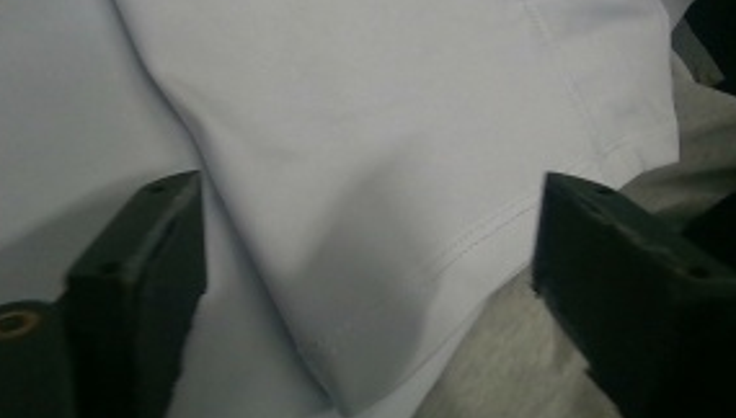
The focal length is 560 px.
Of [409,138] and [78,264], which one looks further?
[409,138]

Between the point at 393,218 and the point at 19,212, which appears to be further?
the point at 393,218

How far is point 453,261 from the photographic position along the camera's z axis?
0.142 metres

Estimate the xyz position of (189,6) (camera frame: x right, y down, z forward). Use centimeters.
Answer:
(-3.9, -4.4, 11.7)

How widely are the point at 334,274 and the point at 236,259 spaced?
0.022 metres

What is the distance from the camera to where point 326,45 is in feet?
0.442

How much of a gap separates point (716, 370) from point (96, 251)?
78 mm

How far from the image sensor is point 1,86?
0.093 metres

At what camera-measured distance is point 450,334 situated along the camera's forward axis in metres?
0.137

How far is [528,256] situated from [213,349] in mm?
91

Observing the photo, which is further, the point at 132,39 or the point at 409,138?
the point at 409,138

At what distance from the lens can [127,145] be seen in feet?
0.340

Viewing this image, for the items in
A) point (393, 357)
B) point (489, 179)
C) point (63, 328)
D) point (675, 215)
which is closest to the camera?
point (63, 328)

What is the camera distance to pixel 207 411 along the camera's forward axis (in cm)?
10.2

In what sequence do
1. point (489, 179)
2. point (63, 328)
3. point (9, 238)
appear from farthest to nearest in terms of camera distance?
point (489, 179)
point (9, 238)
point (63, 328)

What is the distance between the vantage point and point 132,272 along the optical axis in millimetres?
63

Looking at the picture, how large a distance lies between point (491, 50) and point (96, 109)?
4.52 inches

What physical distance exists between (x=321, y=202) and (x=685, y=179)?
0.976 ft

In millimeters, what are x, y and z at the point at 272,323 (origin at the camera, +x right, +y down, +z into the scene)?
(-20, 23, 115)

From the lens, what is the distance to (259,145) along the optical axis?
0.119 m

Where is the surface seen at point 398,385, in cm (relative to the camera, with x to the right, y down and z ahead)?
(0.6, 3.9, 12.6)

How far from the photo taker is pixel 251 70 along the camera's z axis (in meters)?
0.122

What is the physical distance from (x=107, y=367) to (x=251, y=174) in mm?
59
